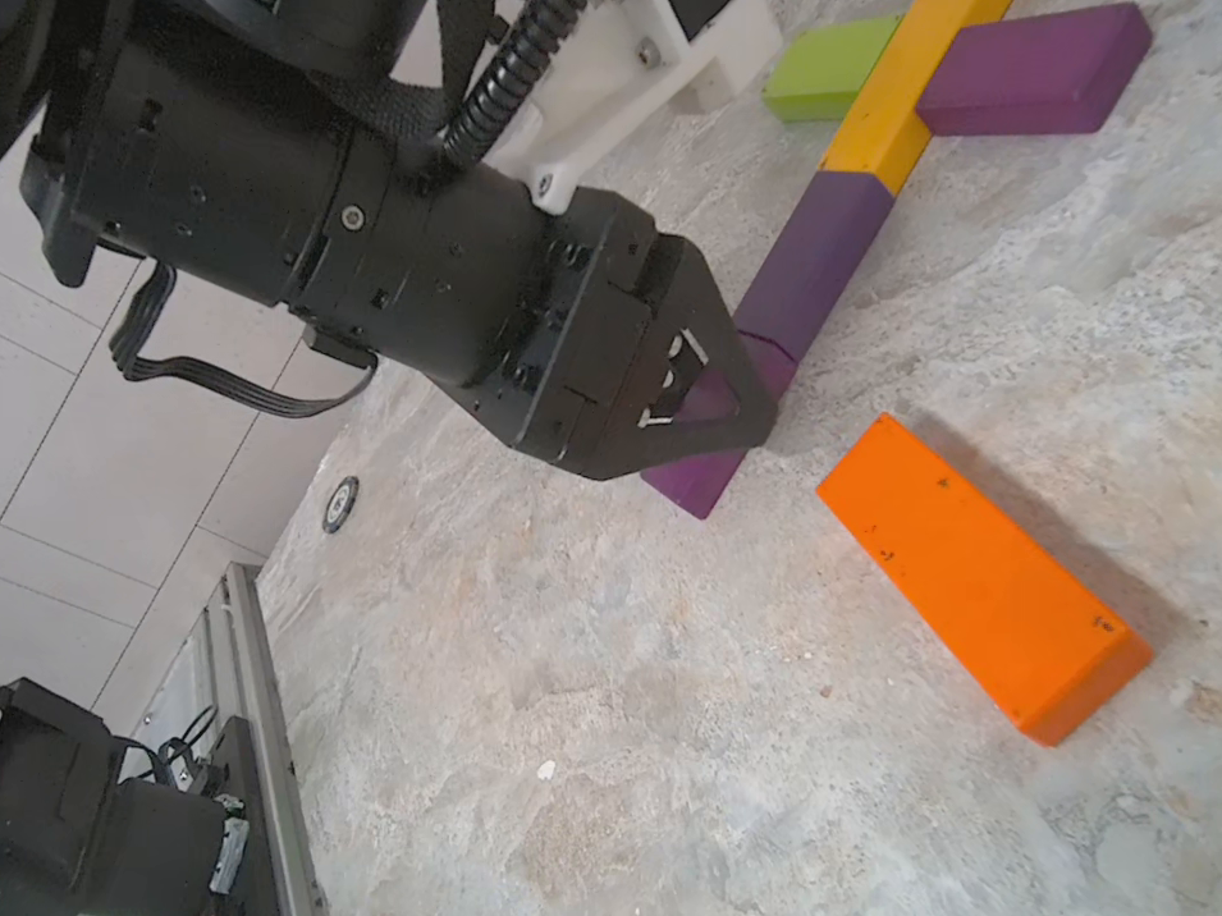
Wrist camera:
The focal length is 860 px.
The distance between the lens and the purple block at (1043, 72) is 24.9cm.
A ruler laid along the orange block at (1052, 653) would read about 8.8cm.
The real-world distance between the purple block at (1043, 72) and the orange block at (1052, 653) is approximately 16.4cm.
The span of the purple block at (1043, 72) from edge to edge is 3.6cm.
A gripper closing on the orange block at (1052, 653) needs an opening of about 2.9cm.
